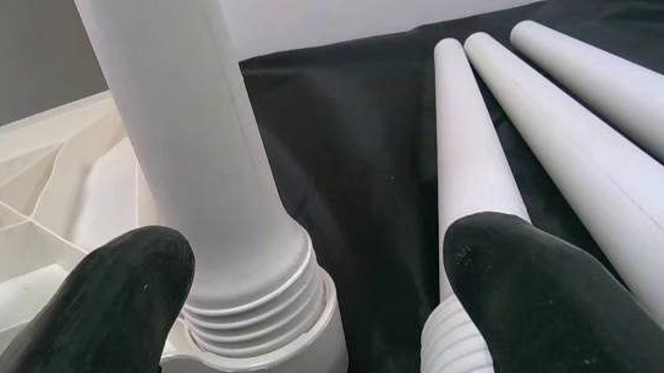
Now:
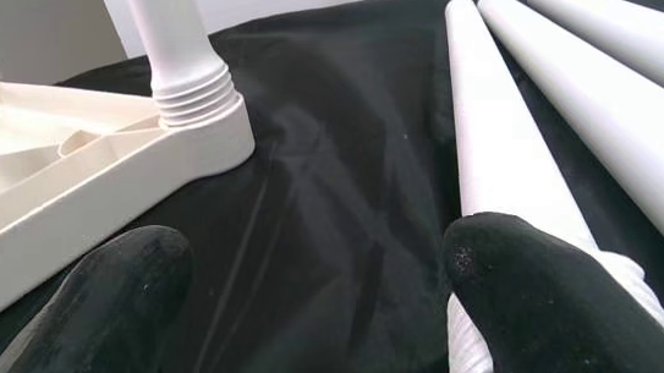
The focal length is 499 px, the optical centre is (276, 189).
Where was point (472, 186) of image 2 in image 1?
hidden
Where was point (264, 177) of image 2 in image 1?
hidden
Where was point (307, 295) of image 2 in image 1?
hidden
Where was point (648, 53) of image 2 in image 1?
[611, 106]
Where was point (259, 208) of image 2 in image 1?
hidden
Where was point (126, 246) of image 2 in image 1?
on the gripper
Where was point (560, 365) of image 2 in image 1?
on the gripper
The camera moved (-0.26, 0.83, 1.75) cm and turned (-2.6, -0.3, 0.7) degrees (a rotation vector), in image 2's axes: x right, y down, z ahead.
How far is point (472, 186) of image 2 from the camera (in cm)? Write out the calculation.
Same point in image 1: hidden, so can't triangulate
Depth by eye: about 16.3 cm
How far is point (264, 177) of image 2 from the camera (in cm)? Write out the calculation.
Same point in image 1: hidden, so can't triangulate
Depth by eye: about 26.3 cm
